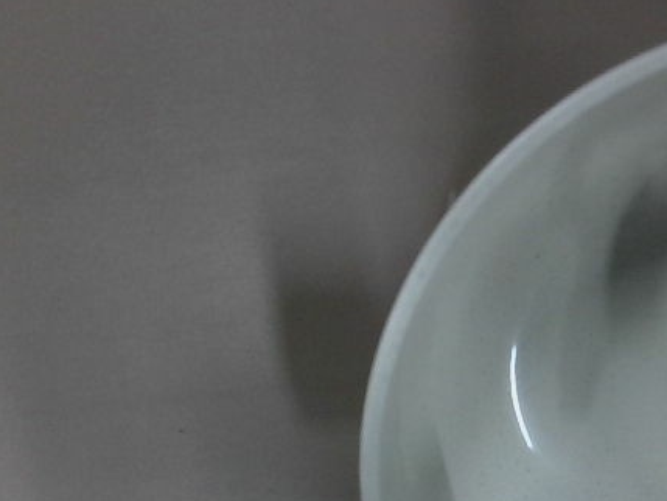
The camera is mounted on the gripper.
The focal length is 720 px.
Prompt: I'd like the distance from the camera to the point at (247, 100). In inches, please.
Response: Depth: 7.3 in.

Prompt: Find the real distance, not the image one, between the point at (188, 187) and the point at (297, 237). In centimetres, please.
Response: That's roughly 3.0 cm.

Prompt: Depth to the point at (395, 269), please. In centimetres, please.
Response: The camera is 19.0 cm from the point at (395, 269).

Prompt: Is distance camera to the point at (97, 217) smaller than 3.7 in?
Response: no

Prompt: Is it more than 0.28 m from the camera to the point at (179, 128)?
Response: no

